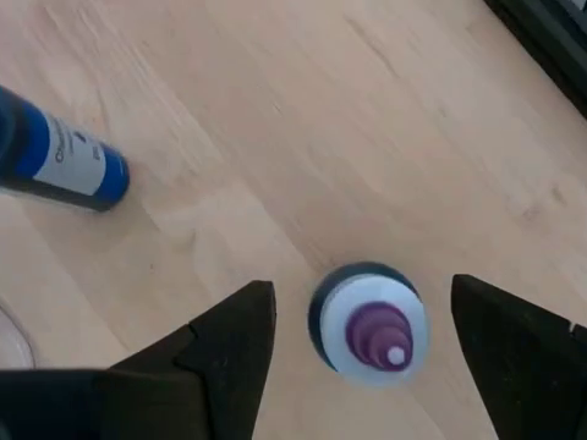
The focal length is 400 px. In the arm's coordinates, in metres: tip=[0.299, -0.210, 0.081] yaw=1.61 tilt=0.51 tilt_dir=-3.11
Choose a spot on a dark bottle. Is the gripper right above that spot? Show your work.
Dark bottle: at (5, 147)
Spot straight below the gripper: (349, 285)
Offset right in the picture ≈ -0.109 m
Offset up in the picture ≈ 0.041 m
Picture right, in the arm's axes = (cos(yaw), sin(yaw)) = (cos(1.61), sin(1.61)) = (-0.039, 0.999)
Picture up, in the arm's axes = (-sin(yaw), cos(yaw)) = (-0.999, -0.039)
Move = offset right × picture right + offset up × picture up = -0.109 × (-0.039, 0.999) + 0.041 × (-0.999, -0.039) = (-0.037, -0.110) m
New position = tip + move = (0.299, -0.210) + (-0.037, -0.110) = (0.262, -0.320) m
Distance to move = √((-0.037)² + (-0.110)²) = 0.116 m
Lined up (within 0.02 m)? 0.116 ≥ 0.02, so no
